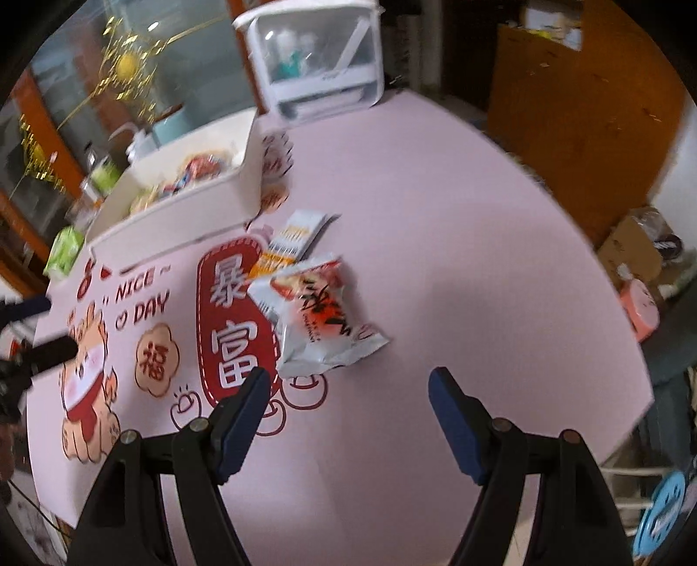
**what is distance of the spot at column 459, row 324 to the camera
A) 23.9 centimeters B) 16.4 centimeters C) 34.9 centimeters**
A) 23.9 centimeters

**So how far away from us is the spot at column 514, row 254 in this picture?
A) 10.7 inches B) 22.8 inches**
A) 10.7 inches

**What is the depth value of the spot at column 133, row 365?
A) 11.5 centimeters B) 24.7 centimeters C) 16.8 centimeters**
B) 24.7 centimeters

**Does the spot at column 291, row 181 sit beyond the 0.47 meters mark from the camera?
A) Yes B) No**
B) No

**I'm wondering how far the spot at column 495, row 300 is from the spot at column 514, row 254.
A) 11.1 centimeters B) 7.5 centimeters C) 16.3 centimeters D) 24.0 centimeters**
B) 7.5 centimeters

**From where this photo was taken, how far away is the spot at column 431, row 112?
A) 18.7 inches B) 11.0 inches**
A) 18.7 inches

